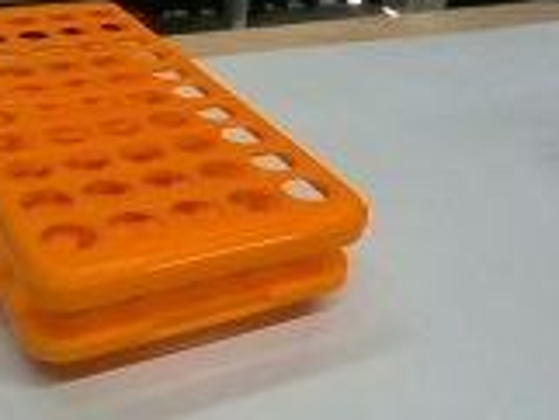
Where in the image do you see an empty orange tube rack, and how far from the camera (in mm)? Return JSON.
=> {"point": [123, 171], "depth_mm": 269}
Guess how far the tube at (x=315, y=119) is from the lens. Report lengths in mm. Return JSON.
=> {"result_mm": null}
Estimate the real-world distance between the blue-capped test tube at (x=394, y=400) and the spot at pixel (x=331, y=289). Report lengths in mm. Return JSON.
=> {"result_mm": null}
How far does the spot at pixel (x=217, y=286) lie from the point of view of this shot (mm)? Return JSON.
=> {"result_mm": 254}
